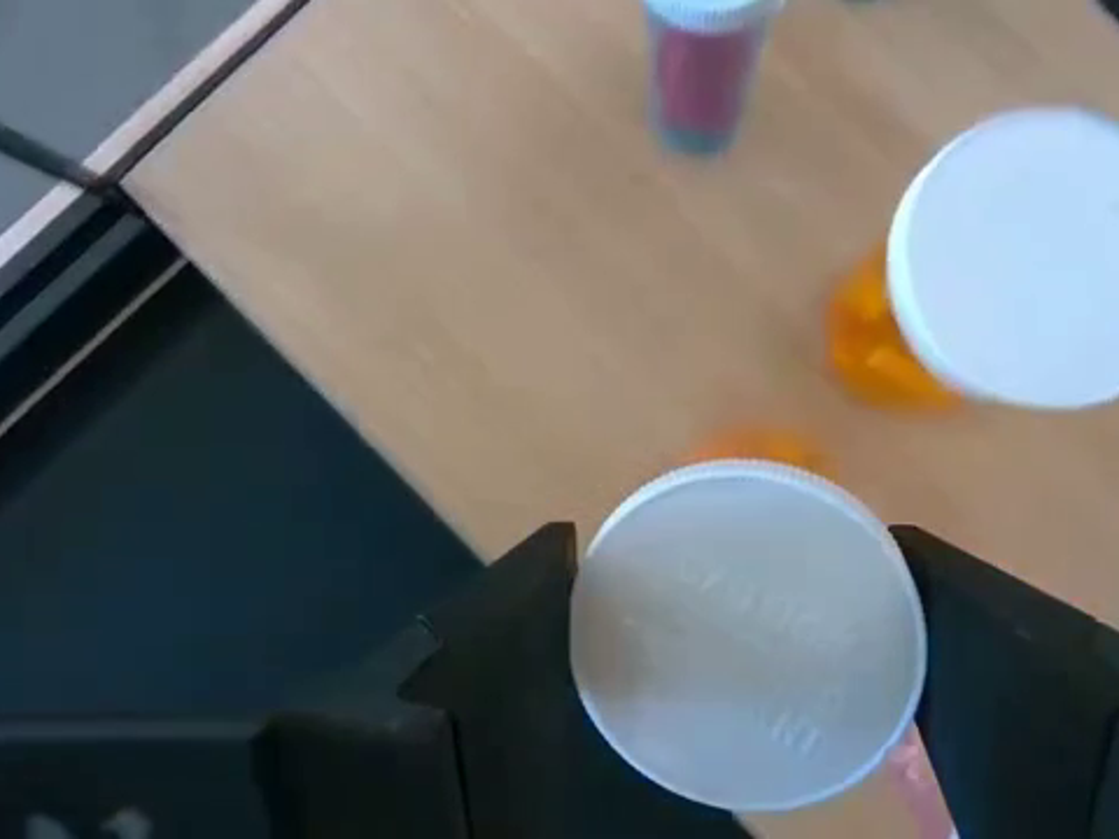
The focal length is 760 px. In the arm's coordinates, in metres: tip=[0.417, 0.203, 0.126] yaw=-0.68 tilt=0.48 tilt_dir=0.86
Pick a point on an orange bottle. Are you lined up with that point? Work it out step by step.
Orange bottle: at (1026, 276)
Where the gripper would land: (733, 559)
Offset right in the picture ≈ 0.044 m
Offset up in the picture ≈ 0.041 m
Picture right, in the arm's axes = (cos(yaw), sin(yaw)) = (cos(-0.68), sin(-0.68)) = (0.778, -0.629)
Picture up, in the arm's axes = (-sin(yaw), cos(yaw)) = (0.629, 0.778)
Move = offset right × picture right + offset up × picture up = 0.044 × (0.778, -0.629) + 0.041 × (0.629, 0.778) = (0.060, 0.004) m
Goal = tip + move = (0.417, 0.203) + (0.060, 0.004) = (0.477, 0.207) m
Distance to move = √(0.060² + 0.004²) = 0.060 m
Lined up (within 0.02 m)? 0.060 ≥ 0.02, so no
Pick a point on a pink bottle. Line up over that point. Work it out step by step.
Pink bottle: at (702, 75)
Where the gripper would land: (733, 559)
Offset right in the picture ≈ -0.002 m
Offset up in the picture ≈ 0.091 m
Picture right, in the arm's axes = (cos(yaw), sin(yaw)) = (cos(-0.68), sin(-0.68)) = (0.778, -0.629)
Picture up, in the arm's axes = (-sin(yaw), cos(yaw)) = (0.629, 0.778)
Move = offset right × picture right + offset up × picture up = -0.002 × (0.778, -0.629) + 0.091 × (0.629, 0.778) = (0.056, 0.072) m
Goal = tip + move = (0.417, 0.203) + (0.056, 0.072) = (0.473, 0.275) m
Distance to move = √(0.056² + 0.072²) = 0.091 m
Already lined up (within 0.02 m)? 0.091 ≥ 0.02, so no
